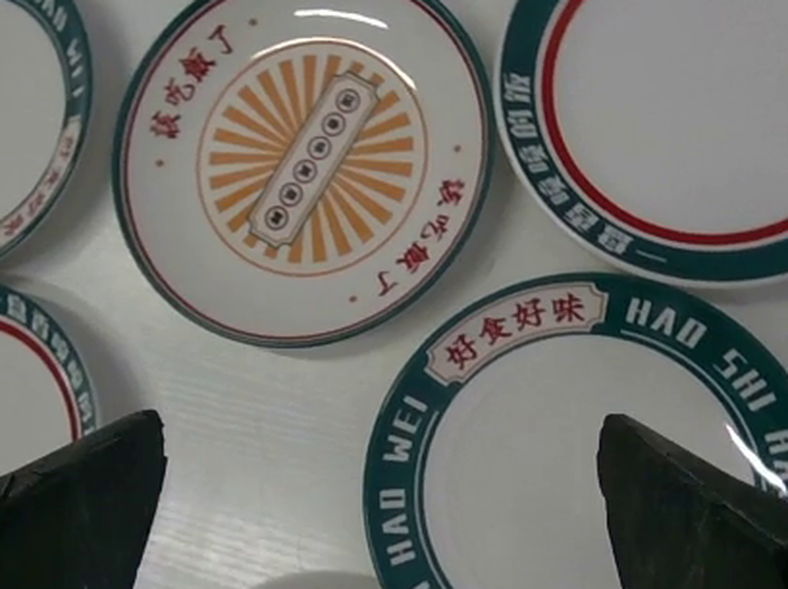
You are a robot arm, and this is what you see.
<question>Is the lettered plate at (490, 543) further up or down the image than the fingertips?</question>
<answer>down</answer>
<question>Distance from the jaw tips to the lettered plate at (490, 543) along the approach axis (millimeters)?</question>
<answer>72</answer>
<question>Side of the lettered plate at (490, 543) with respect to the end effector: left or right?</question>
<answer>right</answer>
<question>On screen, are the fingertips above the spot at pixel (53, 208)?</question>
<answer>no</answer>
